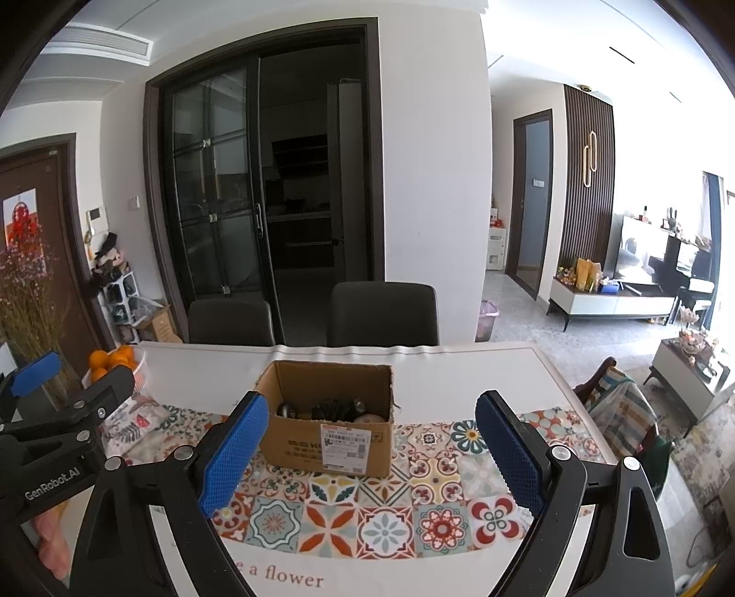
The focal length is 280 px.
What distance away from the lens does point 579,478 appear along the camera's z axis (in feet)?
0.187

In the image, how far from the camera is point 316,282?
3.302 metres

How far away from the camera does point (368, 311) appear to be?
3.215 ft

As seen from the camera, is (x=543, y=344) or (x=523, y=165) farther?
(x=523, y=165)

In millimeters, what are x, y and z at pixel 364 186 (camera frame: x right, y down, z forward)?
(-45, -767, 1548)

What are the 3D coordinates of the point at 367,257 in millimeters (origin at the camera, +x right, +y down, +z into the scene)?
(-24, -364, 1743)

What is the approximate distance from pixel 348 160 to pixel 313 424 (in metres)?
1.554

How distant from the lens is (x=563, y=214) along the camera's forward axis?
2093 millimetres

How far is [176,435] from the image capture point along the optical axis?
50.6 centimetres

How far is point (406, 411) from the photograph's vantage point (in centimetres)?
60.2

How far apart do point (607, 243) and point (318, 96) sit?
3.730 meters

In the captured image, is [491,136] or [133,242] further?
[133,242]

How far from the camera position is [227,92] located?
1.153 meters

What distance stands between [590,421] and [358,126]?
1.742 meters

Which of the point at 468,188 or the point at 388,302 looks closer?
the point at 388,302

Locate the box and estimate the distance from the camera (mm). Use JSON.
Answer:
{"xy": [294, 441], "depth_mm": 414}

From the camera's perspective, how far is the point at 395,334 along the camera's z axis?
38.43 inches

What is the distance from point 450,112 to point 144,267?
2.246 m
